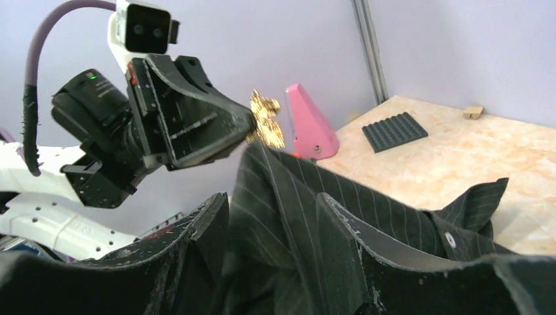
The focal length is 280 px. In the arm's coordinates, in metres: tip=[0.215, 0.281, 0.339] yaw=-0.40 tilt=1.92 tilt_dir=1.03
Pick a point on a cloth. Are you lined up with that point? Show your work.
Cloth: pixel (280, 183)
Spot straight below the gripper: (285, 228)
Gap right in the picture ≈ 0.004 m
Gap up in the picture ≈ 0.022 m
Picture right, in the arm's axes = (cos(yaw), sin(yaw)) = (cos(-0.40), sin(-0.40)) = (0.921, -0.389)
Picture up, in the arm's axes = (-sin(yaw), cos(yaw)) = (0.389, 0.921)
Move = gap right × picture right + gap up × picture up = 0.004 × (0.921, -0.389) + 0.022 × (0.389, 0.921) = (0.012, 0.019) m
Goal = tip + move = (0.215, 0.281) + (0.012, 0.019) = (0.227, 0.300) m
Distance to move = √(0.012² + 0.019²) = 0.022 m
Lined up (within 0.02 m)? 0.022 ≥ 0.02, so no
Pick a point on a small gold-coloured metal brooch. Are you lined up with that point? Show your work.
Small gold-coloured metal brooch: pixel (265, 106)
Spot straight below the gripper: (285, 228)
Gap right in the picture ≈ 0.006 m (measured parallel to the ground, though from here the point appears left of the landing spot)
Gap up in the picture ≈ 0.059 m
Picture right, in the arm's axes = (cos(yaw), sin(yaw)) = (cos(-0.40), sin(-0.40)) = (0.921, -0.389)
Picture up, in the arm's axes = (-sin(yaw), cos(yaw)) = (0.389, 0.921)
Move = gap right × picture right + gap up × picture up = 0.006 × (0.921, -0.389) + 0.059 × (0.389, 0.921) = (0.028, 0.052) m
Goal = tip + move = (0.215, 0.281) + (0.028, 0.052) = (0.243, 0.333) m
Distance to move = √(0.028² + 0.052²) = 0.059 m
Lined up (within 0.02 m)? 0.059 ≥ 0.02, so no
